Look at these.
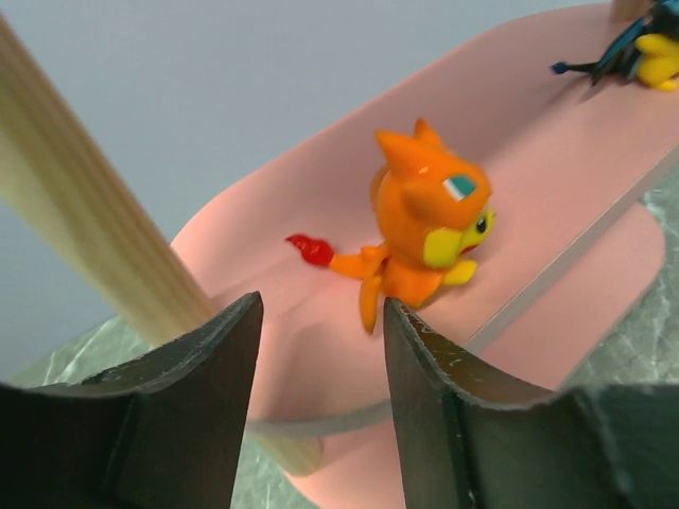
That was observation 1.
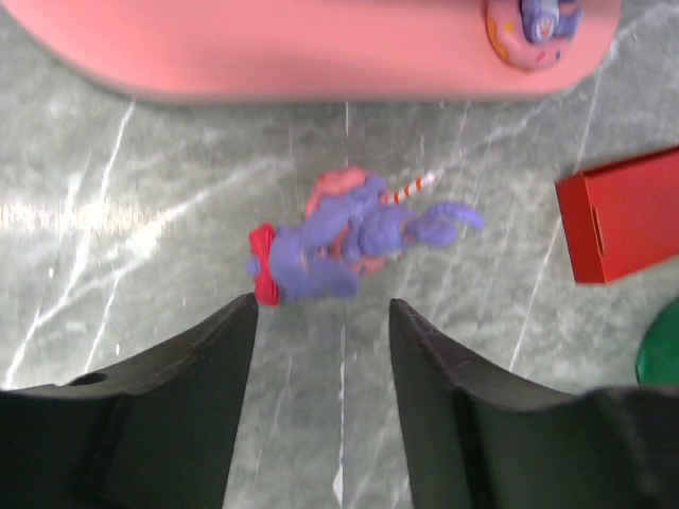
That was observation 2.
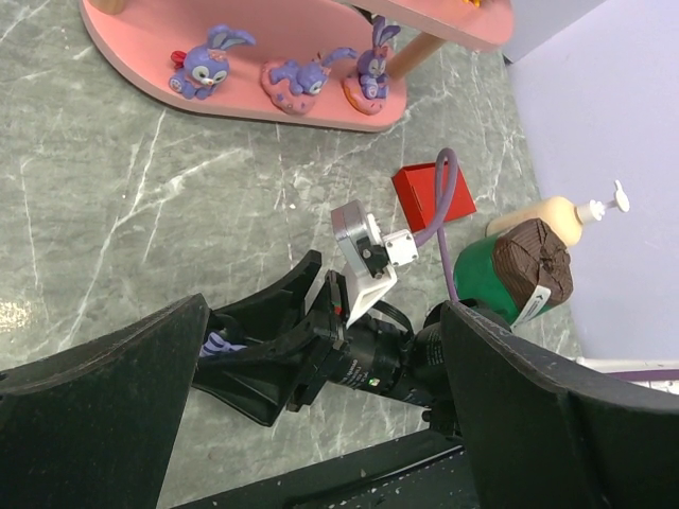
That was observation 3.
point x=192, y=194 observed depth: 38.1 cm
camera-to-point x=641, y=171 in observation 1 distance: 18.6 cm
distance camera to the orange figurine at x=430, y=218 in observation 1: 13.6 cm
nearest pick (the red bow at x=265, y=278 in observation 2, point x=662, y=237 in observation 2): the red bow at x=265, y=278 in observation 2
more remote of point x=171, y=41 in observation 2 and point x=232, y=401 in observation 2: point x=171, y=41 in observation 2
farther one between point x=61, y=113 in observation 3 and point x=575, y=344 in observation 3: point x=575, y=344 in observation 3
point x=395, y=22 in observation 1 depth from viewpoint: 47.5 cm
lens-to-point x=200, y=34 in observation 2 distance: 20.4 cm
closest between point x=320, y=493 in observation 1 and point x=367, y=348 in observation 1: point x=367, y=348 in observation 1
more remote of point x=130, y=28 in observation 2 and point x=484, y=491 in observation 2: point x=130, y=28 in observation 2
